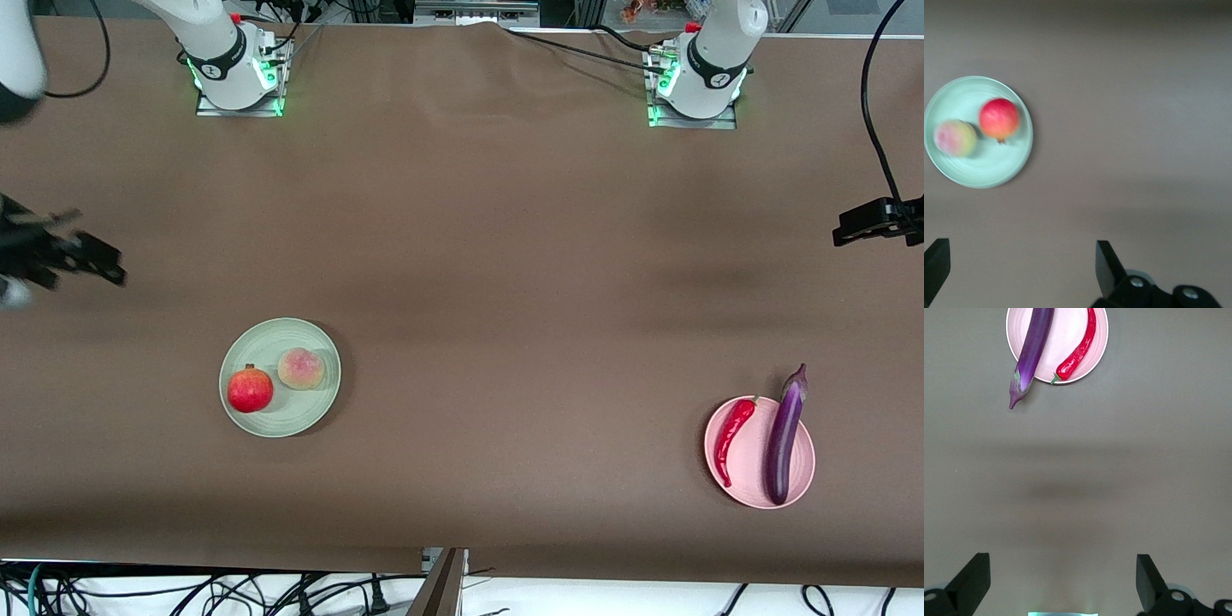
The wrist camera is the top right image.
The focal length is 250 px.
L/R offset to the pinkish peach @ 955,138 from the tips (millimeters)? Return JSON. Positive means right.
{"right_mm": -154}
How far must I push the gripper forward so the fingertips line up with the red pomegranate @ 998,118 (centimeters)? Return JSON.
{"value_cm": 30.5}
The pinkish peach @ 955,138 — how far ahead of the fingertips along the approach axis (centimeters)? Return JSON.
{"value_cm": 32.7}
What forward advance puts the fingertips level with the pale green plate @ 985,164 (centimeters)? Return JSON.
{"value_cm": 37.3}
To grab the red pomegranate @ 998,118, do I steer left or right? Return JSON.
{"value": "left"}
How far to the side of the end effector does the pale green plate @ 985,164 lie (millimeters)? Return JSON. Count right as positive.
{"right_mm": -106}
